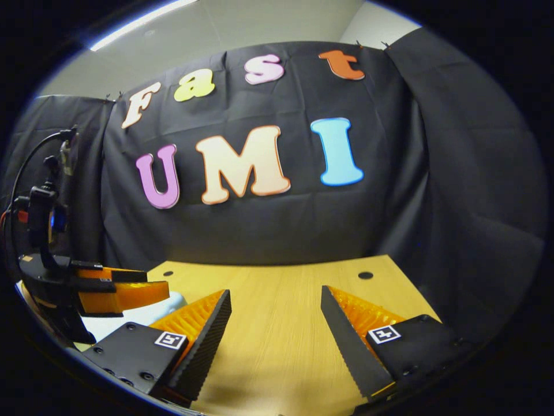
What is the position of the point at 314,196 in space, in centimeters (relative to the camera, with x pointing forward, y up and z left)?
(73.9, 5.2, -15.4)

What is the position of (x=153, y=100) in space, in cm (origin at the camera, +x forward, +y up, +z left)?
(72.6, 73.4, 72.3)

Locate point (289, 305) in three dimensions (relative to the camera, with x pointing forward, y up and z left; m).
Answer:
(0.489, -0.335, -0.041)

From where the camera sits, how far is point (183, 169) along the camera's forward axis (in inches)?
29.70

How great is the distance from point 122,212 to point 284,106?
3.573ft

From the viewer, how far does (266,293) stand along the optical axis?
561 mm

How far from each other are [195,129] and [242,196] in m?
0.435

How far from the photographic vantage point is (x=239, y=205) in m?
0.764

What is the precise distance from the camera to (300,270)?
2.308ft

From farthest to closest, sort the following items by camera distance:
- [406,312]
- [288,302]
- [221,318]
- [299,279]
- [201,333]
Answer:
[299,279] > [288,302] > [406,312] > [221,318] > [201,333]

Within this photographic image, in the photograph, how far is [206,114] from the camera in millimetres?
726

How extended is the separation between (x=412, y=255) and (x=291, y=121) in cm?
95.8

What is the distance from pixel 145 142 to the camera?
74.5 centimetres

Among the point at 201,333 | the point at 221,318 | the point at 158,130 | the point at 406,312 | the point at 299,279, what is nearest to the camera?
the point at 201,333

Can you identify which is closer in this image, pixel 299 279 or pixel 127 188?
pixel 299 279

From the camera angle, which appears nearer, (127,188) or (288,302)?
(288,302)

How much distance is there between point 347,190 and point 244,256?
0.550 m

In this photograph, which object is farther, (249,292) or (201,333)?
(249,292)

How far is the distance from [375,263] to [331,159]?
1.734 feet

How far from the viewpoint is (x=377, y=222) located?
73.2 cm

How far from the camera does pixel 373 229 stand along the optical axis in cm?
73.7

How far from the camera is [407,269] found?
0.755 meters

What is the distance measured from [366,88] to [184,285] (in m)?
1.320
